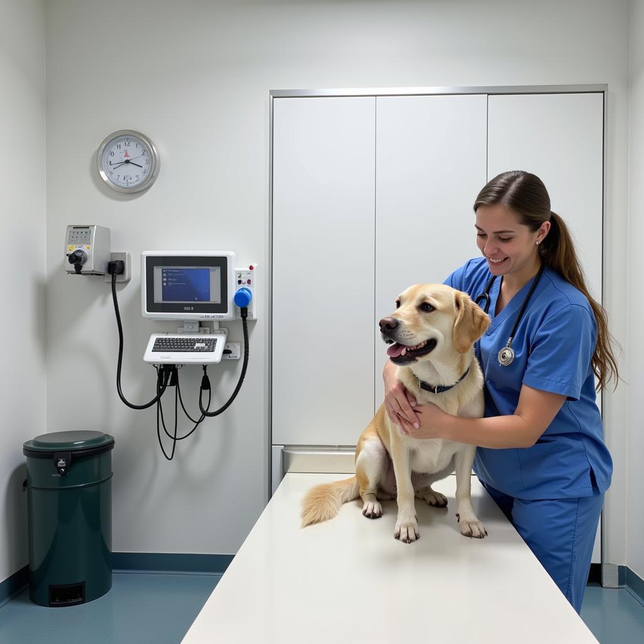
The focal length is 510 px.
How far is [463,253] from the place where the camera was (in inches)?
99.0

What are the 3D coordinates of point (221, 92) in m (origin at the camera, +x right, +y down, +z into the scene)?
(-0.51, -1.17, 2.58)

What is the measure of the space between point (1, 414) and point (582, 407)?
2.41 meters

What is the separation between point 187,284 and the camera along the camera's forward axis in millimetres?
2500

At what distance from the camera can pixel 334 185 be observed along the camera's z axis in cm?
254

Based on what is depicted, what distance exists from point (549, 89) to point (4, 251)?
2.72m

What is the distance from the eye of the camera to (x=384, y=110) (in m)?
2.51

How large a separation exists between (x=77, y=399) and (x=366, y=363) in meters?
1.53

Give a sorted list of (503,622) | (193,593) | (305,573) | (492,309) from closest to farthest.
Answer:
(503,622) < (305,573) < (492,309) < (193,593)

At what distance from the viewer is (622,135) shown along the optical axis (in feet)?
8.16

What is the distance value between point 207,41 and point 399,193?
1.24m

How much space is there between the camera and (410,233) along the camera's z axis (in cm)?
253

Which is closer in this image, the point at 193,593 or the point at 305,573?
the point at 305,573

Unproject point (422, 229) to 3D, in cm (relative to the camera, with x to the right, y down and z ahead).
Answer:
(50, -46, 253)

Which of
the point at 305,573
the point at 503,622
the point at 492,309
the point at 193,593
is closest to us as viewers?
the point at 503,622

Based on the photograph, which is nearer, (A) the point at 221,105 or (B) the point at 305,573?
(B) the point at 305,573

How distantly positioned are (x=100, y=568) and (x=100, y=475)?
0.44 meters

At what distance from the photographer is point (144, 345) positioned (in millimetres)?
2633

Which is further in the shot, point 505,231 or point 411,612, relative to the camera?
point 505,231

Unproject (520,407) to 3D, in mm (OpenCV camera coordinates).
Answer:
(542, 233, 1383)

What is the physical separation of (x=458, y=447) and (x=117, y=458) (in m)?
1.90

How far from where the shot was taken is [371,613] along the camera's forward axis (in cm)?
108

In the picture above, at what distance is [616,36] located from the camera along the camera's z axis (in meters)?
2.47
